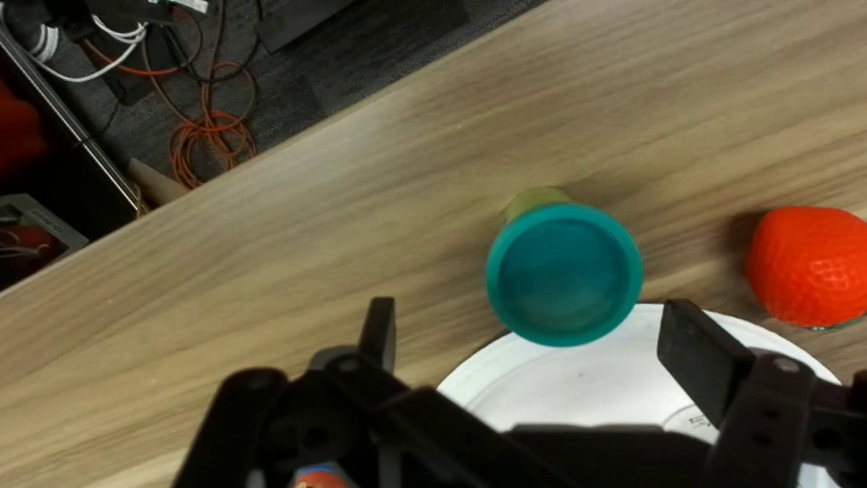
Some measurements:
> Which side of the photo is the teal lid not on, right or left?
left
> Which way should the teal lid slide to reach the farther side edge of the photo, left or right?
left
